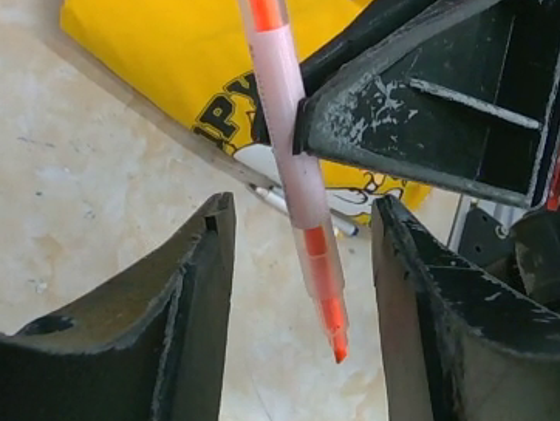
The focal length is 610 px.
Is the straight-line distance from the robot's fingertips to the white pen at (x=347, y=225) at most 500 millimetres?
Yep.

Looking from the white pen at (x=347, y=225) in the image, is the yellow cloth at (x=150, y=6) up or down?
Up.

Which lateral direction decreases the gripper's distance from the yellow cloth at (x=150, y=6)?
Left.

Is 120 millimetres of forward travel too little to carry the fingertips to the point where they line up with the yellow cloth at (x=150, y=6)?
Yep.

